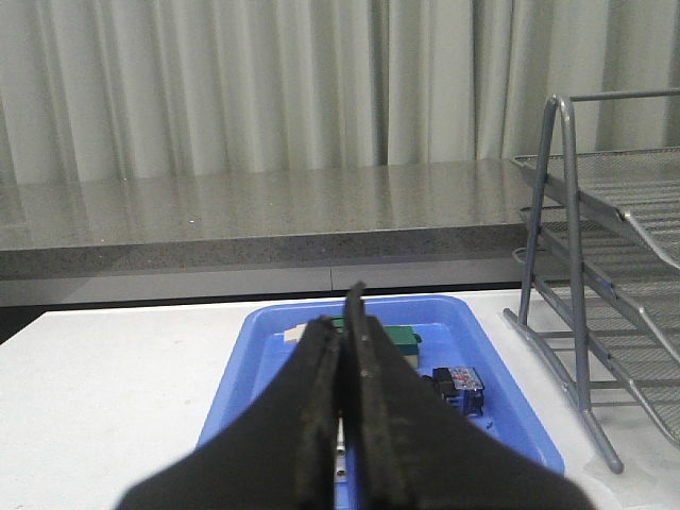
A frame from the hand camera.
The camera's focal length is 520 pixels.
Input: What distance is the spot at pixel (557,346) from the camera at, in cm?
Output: About 55.4 centimetres from the camera.
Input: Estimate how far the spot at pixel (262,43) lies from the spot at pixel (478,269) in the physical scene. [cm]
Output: Close to 87.9 centimetres.
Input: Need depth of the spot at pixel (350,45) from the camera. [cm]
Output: Around 130.8 centimetres.
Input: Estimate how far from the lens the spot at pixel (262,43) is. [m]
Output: It's about 1.319 metres away.
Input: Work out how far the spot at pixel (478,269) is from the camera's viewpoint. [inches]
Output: 28.9 inches, roughly.
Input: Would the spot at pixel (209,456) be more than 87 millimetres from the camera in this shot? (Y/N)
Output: N
